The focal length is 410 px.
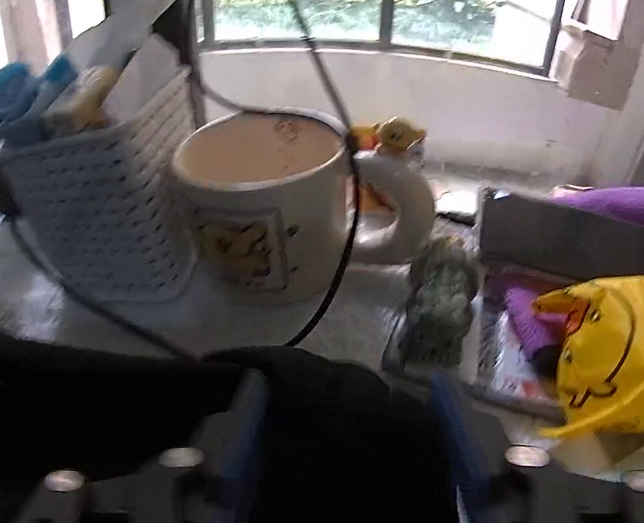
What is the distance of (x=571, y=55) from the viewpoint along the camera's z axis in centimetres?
133.7

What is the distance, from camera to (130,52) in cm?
17.7

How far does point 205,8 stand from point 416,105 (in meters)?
1.065

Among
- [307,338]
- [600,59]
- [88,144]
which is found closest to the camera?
[88,144]

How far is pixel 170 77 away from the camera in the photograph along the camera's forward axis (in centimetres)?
20.2

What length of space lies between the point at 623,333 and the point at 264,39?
185.9 cm

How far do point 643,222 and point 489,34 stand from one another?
169.3 centimetres

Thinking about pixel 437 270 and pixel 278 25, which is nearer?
pixel 437 270

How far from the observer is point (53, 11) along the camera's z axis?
4.366 ft

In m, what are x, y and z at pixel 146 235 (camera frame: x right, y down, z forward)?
(-0.086, -0.013, 0.187)

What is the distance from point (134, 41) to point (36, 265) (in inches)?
6.35

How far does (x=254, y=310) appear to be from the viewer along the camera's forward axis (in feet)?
0.657

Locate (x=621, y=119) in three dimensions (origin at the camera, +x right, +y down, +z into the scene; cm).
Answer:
(135.9, -67.7, 142.0)

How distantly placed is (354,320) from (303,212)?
6.0 centimetres

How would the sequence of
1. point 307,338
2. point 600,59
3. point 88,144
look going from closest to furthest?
1. point 88,144
2. point 307,338
3. point 600,59

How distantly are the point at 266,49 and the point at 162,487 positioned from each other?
1.848 metres

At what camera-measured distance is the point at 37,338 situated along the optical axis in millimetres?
194

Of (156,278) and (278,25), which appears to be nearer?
(156,278)

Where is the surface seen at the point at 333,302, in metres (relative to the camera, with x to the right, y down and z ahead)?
(0.006, 0.021, 0.206)

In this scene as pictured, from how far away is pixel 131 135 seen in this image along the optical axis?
160 mm

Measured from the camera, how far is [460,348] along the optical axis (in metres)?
0.157

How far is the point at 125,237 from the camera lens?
18.4cm

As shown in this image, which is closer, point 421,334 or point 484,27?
point 421,334
